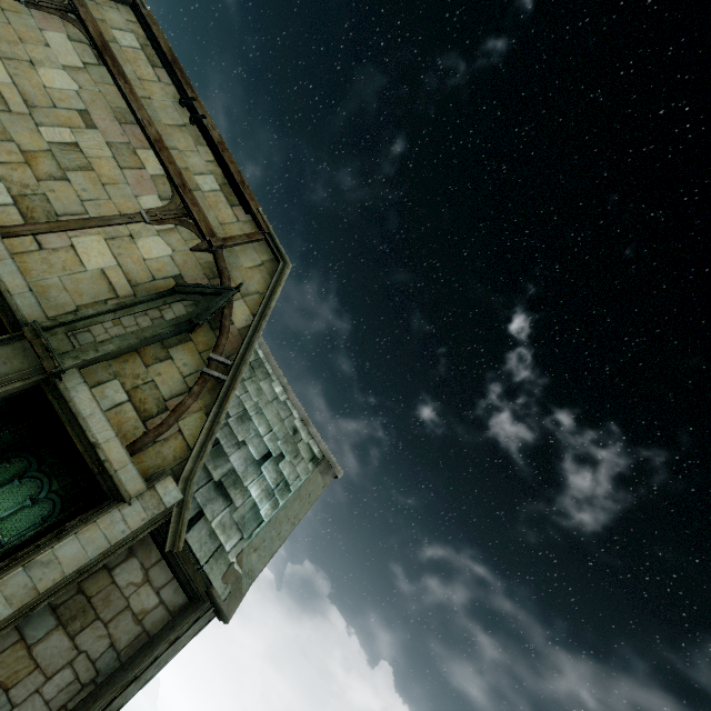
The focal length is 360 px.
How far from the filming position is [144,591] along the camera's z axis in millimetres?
6652

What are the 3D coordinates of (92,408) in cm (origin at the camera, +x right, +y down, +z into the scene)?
(-488, 98, 661)

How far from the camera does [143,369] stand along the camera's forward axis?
7.56m

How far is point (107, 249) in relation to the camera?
786cm

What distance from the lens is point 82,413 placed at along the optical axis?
649cm

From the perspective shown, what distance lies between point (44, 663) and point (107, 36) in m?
14.1

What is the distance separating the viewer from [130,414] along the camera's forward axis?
7.16 m

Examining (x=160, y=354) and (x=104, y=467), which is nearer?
(x=104, y=467)

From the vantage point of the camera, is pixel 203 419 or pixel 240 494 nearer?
pixel 203 419

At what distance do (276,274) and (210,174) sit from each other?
11.1ft

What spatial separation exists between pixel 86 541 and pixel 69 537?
0.26 meters

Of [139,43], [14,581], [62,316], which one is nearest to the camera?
[14,581]

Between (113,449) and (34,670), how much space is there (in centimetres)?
339

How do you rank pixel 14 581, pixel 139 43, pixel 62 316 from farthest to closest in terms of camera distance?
pixel 139 43 → pixel 62 316 → pixel 14 581

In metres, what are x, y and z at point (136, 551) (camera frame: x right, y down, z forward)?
(-4.17, 3.73, 6.76)

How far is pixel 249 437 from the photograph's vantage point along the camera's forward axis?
9.70 metres

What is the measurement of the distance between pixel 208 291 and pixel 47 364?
10.9ft

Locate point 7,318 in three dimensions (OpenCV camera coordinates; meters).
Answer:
(-6.21, -0.66, 6.34)

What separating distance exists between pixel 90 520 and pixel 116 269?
509 centimetres

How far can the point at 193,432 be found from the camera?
7.77m

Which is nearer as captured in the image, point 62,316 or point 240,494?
point 62,316

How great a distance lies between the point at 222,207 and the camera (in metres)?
10.1

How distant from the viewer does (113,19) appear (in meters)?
9.80
